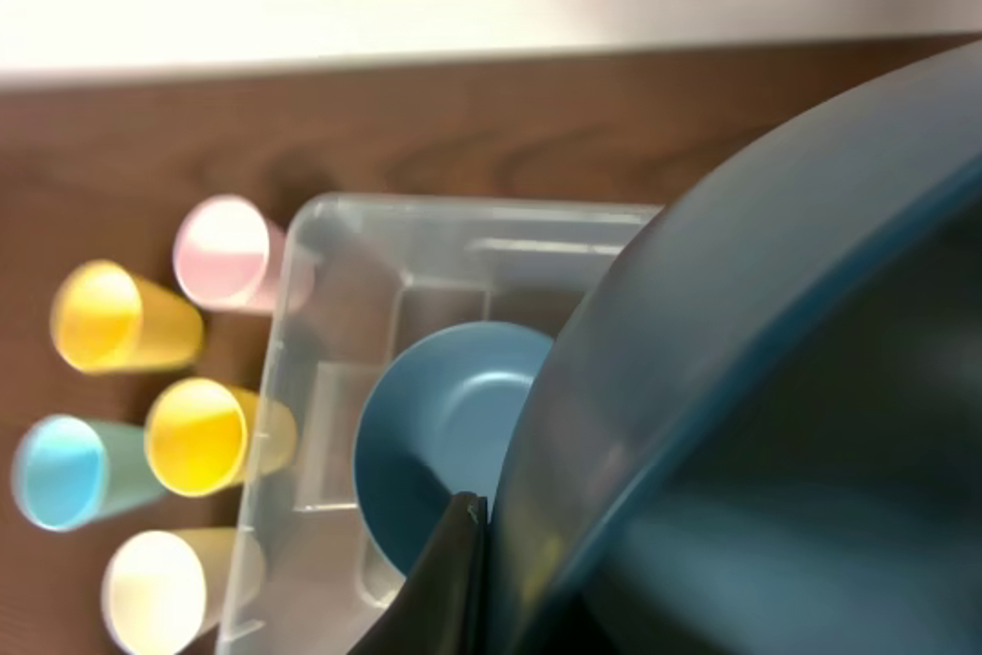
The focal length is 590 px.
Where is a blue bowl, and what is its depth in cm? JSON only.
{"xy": [442, 410], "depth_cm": 41.2}
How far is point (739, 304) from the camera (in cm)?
6.0
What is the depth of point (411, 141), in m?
0.488
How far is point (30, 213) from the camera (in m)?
0.591
